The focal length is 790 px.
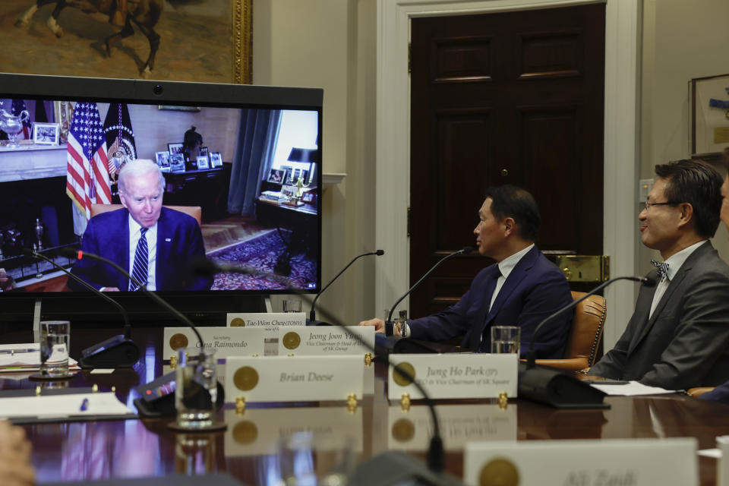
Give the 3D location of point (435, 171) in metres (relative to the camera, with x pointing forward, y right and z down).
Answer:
(4.94, 0.44, -0.45)

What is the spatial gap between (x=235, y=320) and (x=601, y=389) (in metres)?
1.37

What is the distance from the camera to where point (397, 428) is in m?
1.47

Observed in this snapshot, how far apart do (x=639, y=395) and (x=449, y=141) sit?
3.14 m

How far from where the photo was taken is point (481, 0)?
4785mm

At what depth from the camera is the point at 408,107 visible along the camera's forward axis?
4.92 meters

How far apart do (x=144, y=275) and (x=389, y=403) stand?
2.77 meters

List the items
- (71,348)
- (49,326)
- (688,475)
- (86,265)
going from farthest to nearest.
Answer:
1. (86,265)
2. (71,348)
3. (49,326)
4. (688,475)

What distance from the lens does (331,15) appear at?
4973 millimetres

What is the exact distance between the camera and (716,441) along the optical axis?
1.40 metres

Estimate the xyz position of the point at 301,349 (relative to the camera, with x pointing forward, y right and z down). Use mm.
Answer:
(2389, -192, 323)

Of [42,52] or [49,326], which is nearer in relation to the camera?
[49,326]

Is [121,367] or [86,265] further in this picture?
[86,265]

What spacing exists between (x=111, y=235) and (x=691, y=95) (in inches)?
124

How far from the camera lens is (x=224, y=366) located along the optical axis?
90.7 inches

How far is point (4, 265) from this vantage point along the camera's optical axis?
159 inches

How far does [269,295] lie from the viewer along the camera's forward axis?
14.4 ft

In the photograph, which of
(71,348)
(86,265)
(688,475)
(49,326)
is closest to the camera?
(688,475)

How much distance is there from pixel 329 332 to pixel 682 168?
139 centimetres

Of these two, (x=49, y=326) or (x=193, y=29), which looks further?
(x=193, y=29)

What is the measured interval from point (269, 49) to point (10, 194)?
5.89 ft

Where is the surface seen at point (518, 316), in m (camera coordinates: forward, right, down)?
(3.21, 0.63, 0.30)

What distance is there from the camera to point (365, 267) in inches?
200
